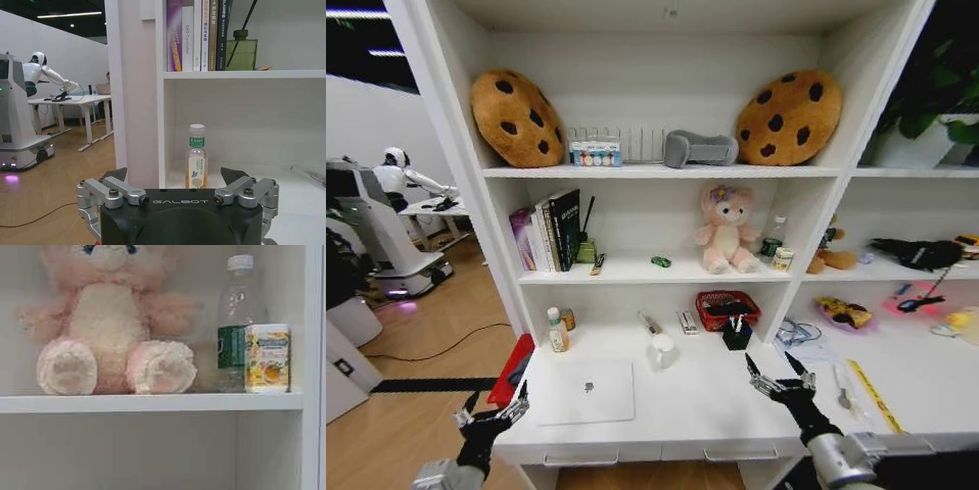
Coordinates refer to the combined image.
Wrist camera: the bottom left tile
The pink plush toy at (111, 302) — depth, in centimetres? 62.7 cm.
The surface at (220, 477) — depth, in centimetres? 77.3 cm.
The surface at (236, 260) — depth, in centimetres? 65.8 cm.
The surface at (264, 357) — depth, in centimetres? 57.5 cm.
The surface at (212, 371) — depth, in centimetres? 71.6 cm.
The surface at (244, 316) — depth, in centimetres? 64.1 cm.
How big is the depth gap between the surface at (114, 438) and the surface at (280, 433), in centimetres? 14.3 cm.
